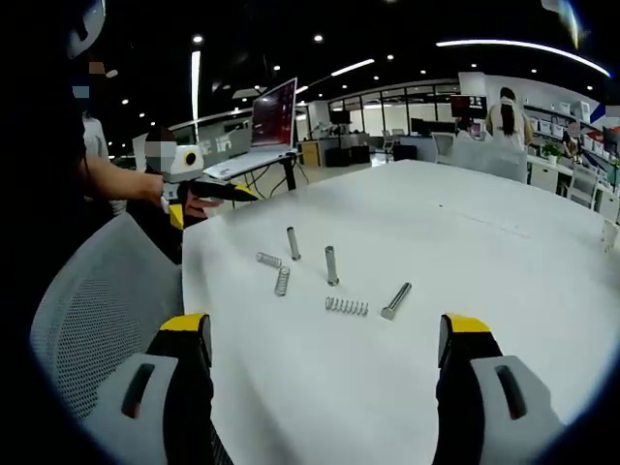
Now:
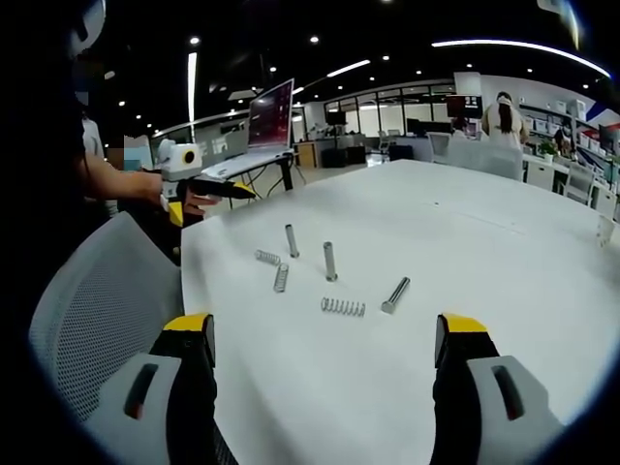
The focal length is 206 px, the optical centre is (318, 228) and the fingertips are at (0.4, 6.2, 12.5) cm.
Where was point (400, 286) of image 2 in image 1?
[401, 292]
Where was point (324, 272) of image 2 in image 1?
[325, 276]
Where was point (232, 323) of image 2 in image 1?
[231, 324]
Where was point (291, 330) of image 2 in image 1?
[292, 334]
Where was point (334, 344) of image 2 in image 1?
[336, 347]
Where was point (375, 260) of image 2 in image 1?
[377, 264]
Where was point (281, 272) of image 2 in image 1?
[282, 275]
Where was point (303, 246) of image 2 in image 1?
[305, 249]
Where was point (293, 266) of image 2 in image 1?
[294, 270]
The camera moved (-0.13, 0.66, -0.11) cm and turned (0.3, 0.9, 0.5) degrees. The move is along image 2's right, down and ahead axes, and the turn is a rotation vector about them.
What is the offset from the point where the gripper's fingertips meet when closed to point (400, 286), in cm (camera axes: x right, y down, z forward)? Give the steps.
Match in image 1: (401, 292)
Lens distortion: small
Corrected for the turn = (401, 292) rotated by (-0.3, -0.9, -0.5) degrees = (398, 292)
Parallax in y = 292 - 286 = 6 px, too small to triangulate
Estimated depth: about 24.1 cm
Right of the camera: about 10.5 cm
Down from the camera: about 7.5 cm
Offset = (right, down, depth) - fingertips = (10.5, 7.5, 24.1) - (0.4, 6.2, 12.5) = (10.1, 1.3, 11.6) cm
Between the fingers? no
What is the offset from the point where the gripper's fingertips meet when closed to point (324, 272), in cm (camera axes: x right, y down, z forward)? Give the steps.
Match in image 1: (325, 276)
Lens distortion: small
Corrected for the turn = (325, 276) rotated by (-0.3, -0.9, -0.5) degrees = (322, 277)
Parallax in y = 277 - 272 = 5 px, too small to triangulate
Estimated depth: about 30.2 cm
Right of the camera: about 0.8 cm
Down from the camera: about 6.6 cm
Offset = (right, down, depth) - fingertips = (0.8, 6.6, 30.2) - (0.4, 6.2, 12.5) = (0.4, 0.4, 17.7) cm
Between the fingers? no
